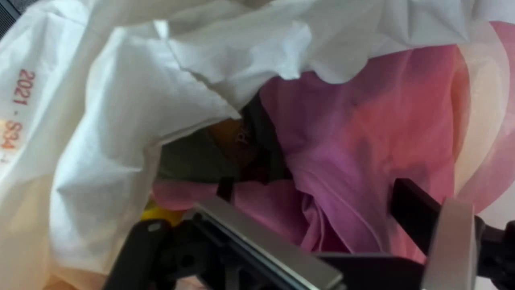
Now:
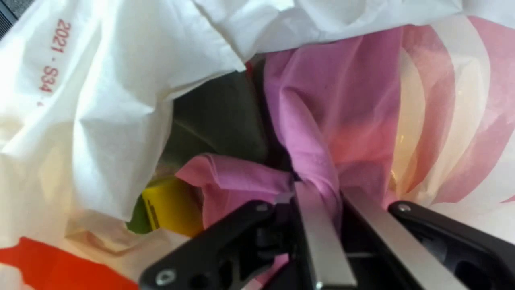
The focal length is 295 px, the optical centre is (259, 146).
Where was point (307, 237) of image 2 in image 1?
on the gripper
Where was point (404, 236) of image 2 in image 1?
on the gripper
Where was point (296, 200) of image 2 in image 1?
on the gripper
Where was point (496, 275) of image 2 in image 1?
on the gripper
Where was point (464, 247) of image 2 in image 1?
on the gripper
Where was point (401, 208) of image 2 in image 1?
on the gripper
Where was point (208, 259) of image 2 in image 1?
on the gripper
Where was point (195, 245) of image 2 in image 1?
on the gripper
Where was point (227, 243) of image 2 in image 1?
on the gripper
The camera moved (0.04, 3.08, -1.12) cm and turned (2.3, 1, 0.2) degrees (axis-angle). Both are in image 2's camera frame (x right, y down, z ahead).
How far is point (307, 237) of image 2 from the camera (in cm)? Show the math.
Match in image 1: it moves with the camera, so can't triangulate
Depth by eye ≈ 9.2 cm
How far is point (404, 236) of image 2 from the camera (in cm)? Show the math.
Match in image 1: it moves with the camera, so can't triangulate
Depth by eye ≈ 9.4 cm
